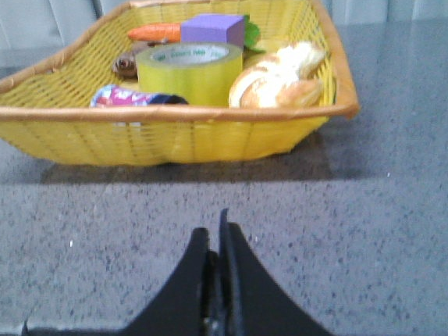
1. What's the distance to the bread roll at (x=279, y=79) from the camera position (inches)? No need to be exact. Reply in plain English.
The estimated depth of the bread roll at (x=279, y=79) from the camera is 12 in.
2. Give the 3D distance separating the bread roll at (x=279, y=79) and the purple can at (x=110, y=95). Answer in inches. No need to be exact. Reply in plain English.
The distance separating the bread roll at (x=279, y=79) and the purple can at (x=110, y=95) is roughly 5 in.
